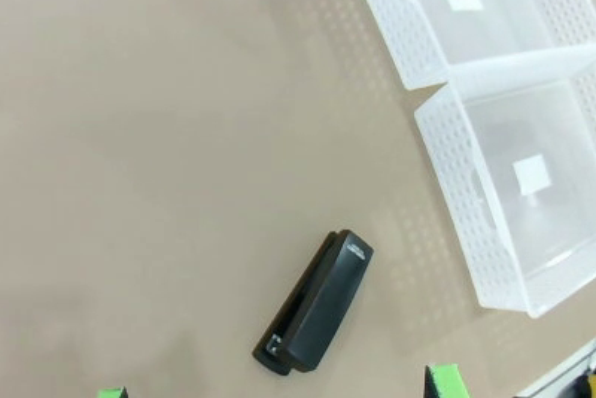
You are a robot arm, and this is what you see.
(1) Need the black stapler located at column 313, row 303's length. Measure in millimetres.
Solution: 120 millimetres end to end.
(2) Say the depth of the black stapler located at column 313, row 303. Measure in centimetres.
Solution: Maybe 37.7 centimetres.
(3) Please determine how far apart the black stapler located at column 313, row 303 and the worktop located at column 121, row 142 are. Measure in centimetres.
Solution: Best guess: 18.7 centimetres.
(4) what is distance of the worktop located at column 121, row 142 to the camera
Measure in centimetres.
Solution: It's 40.4 centimetres away.
